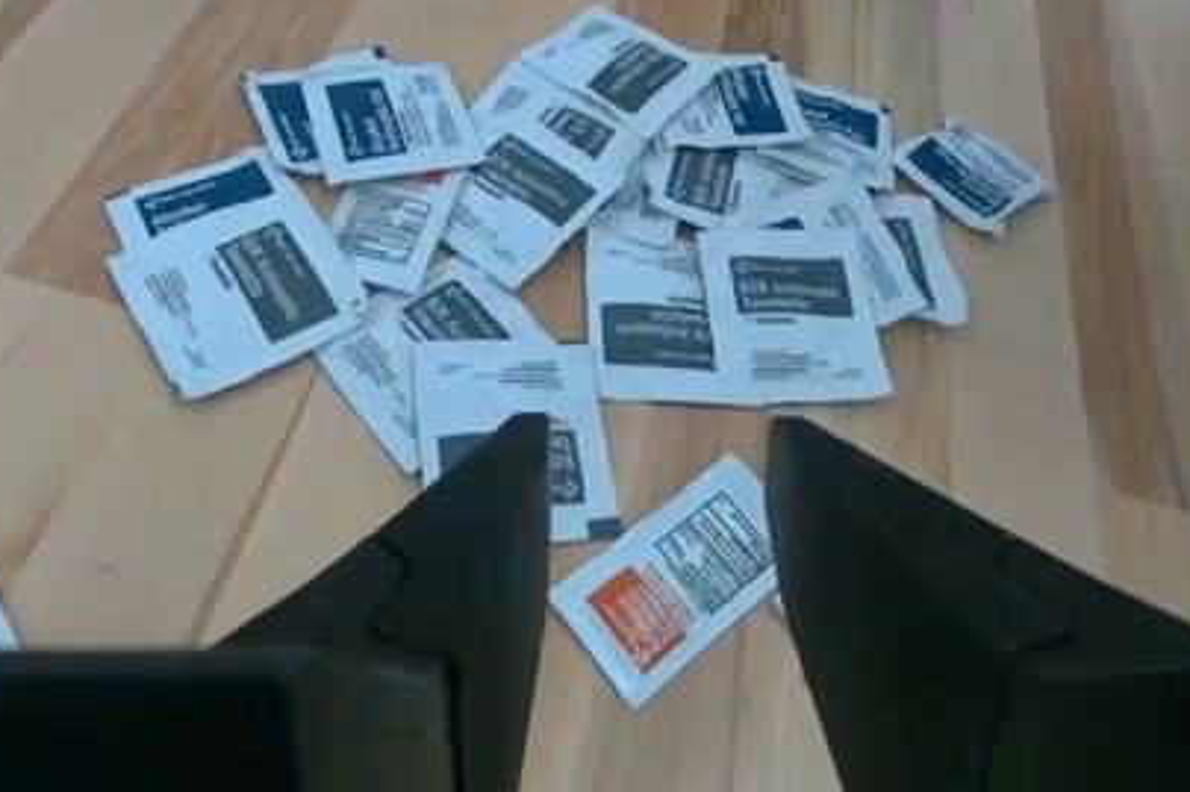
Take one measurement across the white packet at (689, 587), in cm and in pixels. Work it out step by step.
Physical size ≈ 3.3 cm
Edge pixels: (638, 521), (723, 630)
Size in the image = √((723 − 638)² + (630 − 521)²) = 138 px
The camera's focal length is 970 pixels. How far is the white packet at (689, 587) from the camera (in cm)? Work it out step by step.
Depth = focal length × physical size / size in the image = 970 × 3.3 / 138 = 23.2 cm
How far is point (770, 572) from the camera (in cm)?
24.3
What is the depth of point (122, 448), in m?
0.232
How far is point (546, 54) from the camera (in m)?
0.339
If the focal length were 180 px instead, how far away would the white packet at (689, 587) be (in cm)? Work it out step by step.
Depth = focal length × physical size / size in the image = 180 × 3.3 / 138 = 4.3 cm
